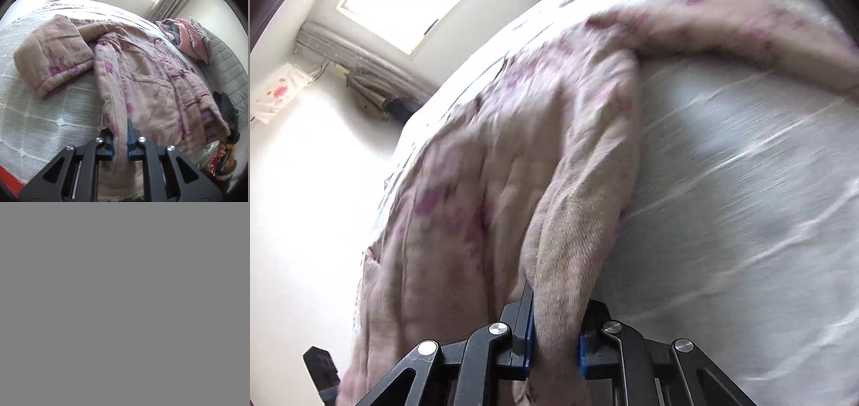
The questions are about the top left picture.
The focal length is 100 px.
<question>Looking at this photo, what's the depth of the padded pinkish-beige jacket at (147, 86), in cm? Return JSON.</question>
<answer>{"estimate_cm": 18.7}</answer>
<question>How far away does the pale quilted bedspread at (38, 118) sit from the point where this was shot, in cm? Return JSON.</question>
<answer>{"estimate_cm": 10.9}</answer>
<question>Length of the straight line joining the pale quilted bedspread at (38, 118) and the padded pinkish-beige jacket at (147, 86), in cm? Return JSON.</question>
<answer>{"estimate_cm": 20.7}</answer>
